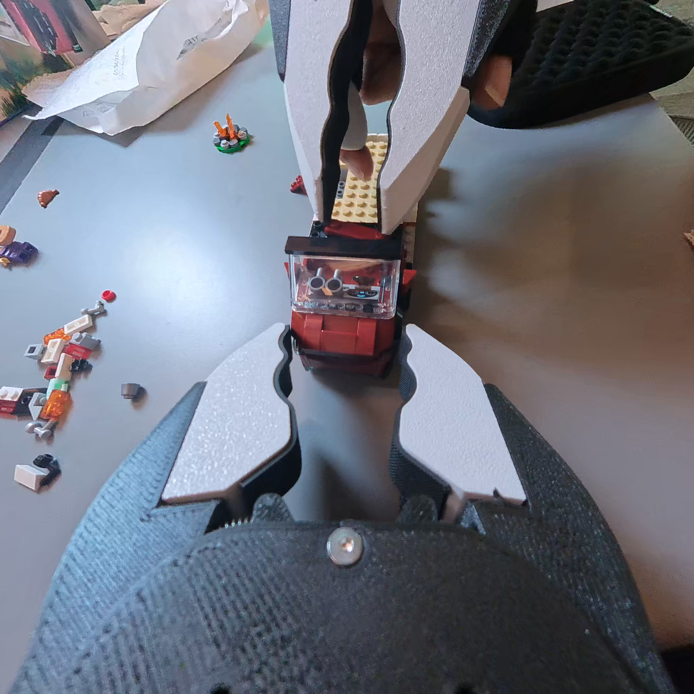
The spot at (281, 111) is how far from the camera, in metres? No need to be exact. 0.29
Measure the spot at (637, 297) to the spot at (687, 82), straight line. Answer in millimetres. 2219
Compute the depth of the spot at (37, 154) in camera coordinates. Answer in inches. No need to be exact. 12
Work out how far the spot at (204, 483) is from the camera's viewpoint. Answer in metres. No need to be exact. 0.06
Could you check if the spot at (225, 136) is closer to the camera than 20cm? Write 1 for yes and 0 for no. 0
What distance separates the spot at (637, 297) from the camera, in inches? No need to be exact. 6
